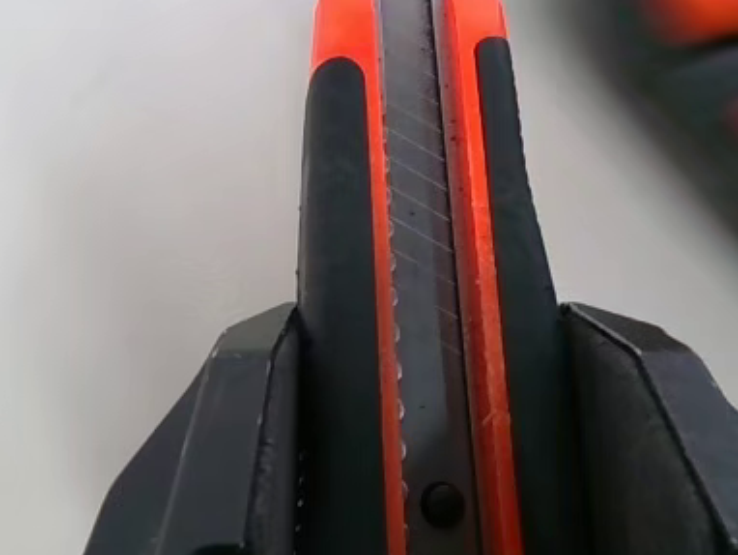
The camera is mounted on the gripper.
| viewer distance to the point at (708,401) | 6.6 cm |
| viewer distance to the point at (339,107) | 10.4 cm |
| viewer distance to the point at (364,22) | 11.3 cm |
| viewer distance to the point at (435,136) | 10.9 cm |
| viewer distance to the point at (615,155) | 17.1 cm |
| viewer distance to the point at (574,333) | 8.6 cm |
